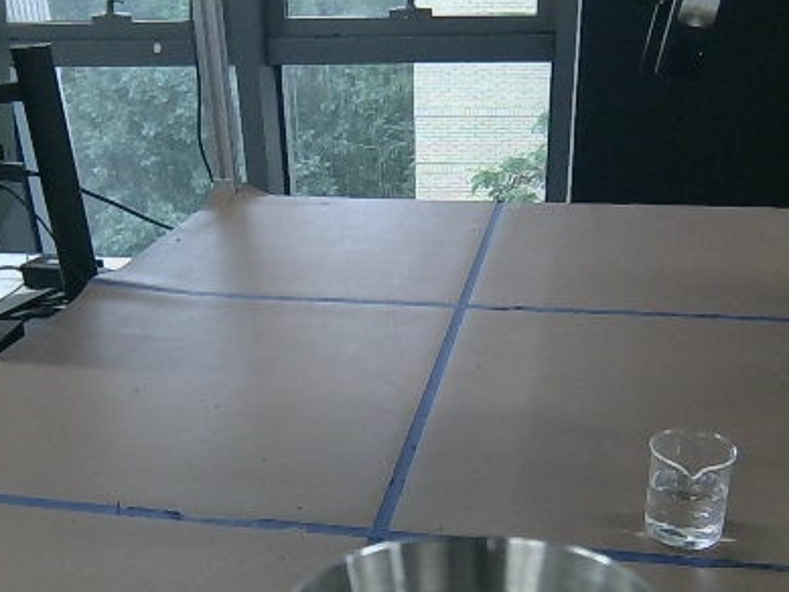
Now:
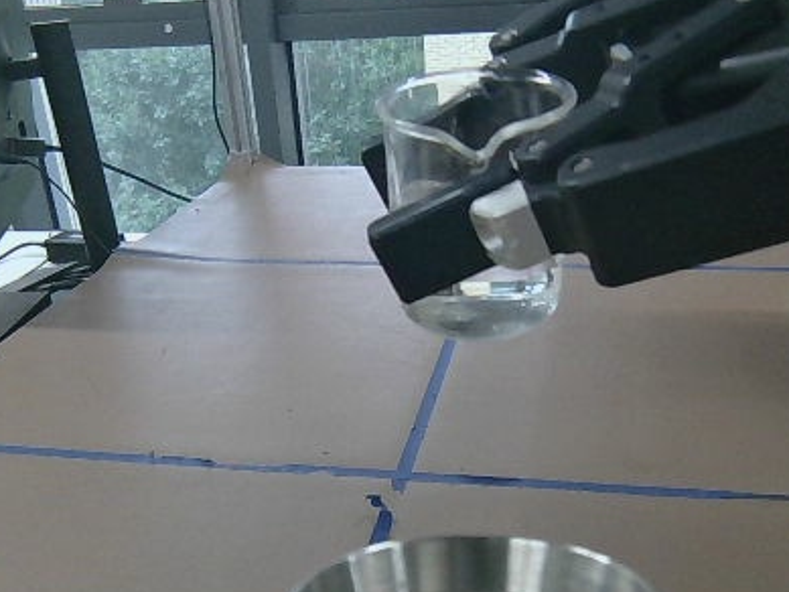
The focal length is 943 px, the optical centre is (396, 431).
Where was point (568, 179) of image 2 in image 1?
moved
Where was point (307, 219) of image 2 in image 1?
[289, 253]
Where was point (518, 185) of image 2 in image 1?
moved
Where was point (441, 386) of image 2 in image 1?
[420, 437]
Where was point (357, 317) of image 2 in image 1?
[337, 359]
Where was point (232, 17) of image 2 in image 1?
[218, 44]
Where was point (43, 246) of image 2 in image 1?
[20, 270]
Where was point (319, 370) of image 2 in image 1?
[295, 416]
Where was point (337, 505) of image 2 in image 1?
[309, 567]
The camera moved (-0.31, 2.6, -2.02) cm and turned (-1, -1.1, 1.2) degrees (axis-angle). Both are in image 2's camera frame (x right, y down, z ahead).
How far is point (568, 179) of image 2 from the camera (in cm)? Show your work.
Match in image 1: it moved, so can't triangulate
Depth ≈ 20.4 cm
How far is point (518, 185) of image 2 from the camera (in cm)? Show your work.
Match in image 1: it moved, so can't triangulate
Depth ≈ 21.6 cm
